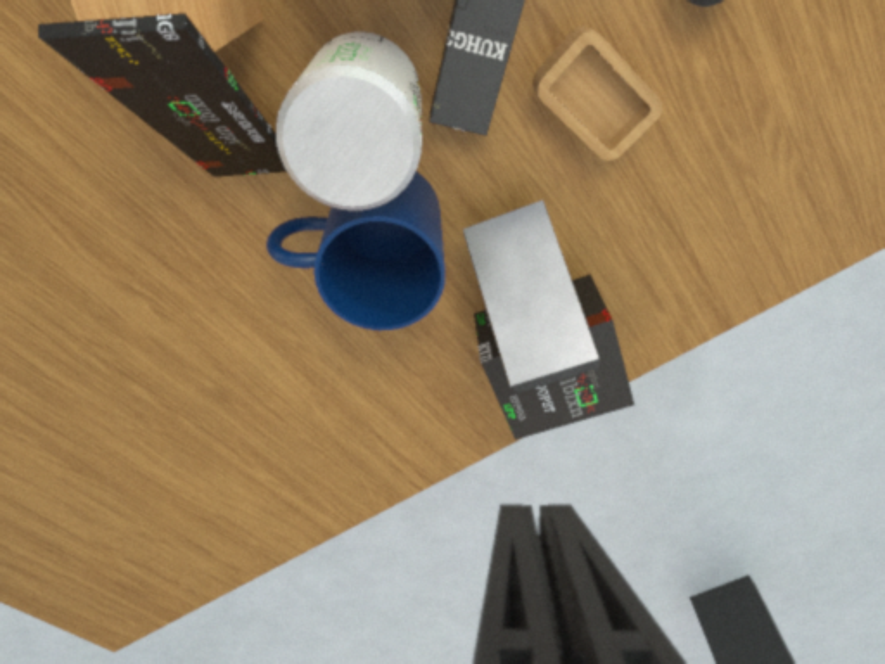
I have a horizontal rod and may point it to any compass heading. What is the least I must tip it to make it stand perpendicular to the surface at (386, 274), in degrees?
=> 0
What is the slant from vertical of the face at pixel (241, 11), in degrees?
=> 0
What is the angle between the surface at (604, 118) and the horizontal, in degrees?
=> 0
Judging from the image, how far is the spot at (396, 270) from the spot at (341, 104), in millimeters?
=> 170
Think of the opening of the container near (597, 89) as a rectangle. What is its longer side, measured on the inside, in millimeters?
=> 62
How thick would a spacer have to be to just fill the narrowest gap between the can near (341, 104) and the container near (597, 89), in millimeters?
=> 74
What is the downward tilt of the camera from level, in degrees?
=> 55
